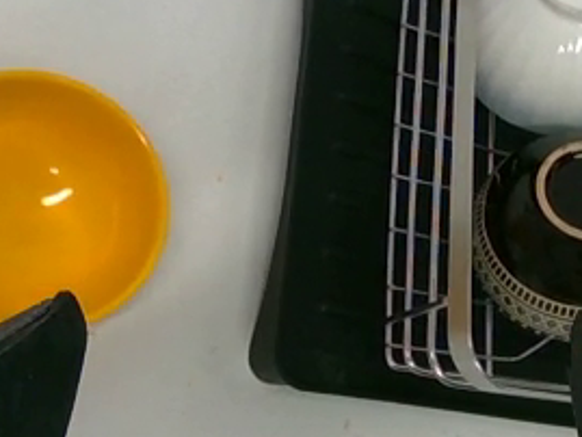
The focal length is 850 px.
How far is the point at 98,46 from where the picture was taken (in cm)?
44.4

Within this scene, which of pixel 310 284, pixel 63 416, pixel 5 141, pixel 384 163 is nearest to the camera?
pixel 63 416

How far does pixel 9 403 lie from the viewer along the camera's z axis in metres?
0.123

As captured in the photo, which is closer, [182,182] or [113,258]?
[113,258]

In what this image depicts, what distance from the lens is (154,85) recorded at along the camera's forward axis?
0.454 meters

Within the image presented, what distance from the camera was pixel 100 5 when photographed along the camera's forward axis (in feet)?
1.476

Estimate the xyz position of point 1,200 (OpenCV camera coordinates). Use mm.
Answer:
(-127, -8, 385)

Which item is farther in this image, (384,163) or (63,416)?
(384,163)

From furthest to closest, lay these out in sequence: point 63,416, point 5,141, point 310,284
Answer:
point 310,284 → point 5,141 → point 63,416

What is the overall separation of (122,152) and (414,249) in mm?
162

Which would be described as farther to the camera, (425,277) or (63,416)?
(425,277)

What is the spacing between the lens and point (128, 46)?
45.2cm

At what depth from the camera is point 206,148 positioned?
0.460 meters

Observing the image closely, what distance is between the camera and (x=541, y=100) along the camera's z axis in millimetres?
431

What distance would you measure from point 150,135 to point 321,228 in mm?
101

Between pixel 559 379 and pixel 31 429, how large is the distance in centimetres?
39.1

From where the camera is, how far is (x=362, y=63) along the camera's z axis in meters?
0.475

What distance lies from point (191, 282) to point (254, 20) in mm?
158

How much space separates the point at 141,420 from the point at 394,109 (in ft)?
0.708

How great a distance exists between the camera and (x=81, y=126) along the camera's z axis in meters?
0.388

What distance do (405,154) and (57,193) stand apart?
189mm

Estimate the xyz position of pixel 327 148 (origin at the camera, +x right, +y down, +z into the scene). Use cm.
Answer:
(2.0, -3.7, 45.2)

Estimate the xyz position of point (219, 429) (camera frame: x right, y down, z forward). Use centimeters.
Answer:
(-3.5, 10.6, 42.9)
